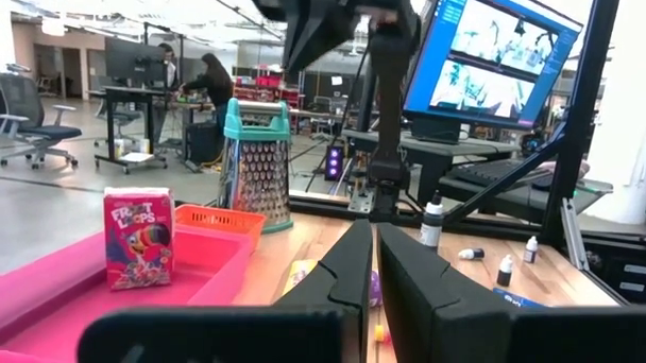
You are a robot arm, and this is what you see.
Query: In image coordinates, is the end effector's position left of the pink tray bin at x=57, y=297?
1. Yes
2. No
Result: 2.
Query: If the fingertips moved straight toward the pink cereal box at x=138, y=207 and could travel 300 mm, would they reach it?
1. No
2. Yes
Result: 1.
Query: Pick down or up: on screen, which way is the pink cereal box at x=138, y=207 from the pink tray bin at x=57, y=297?
1. down
2. up
Result: 2.
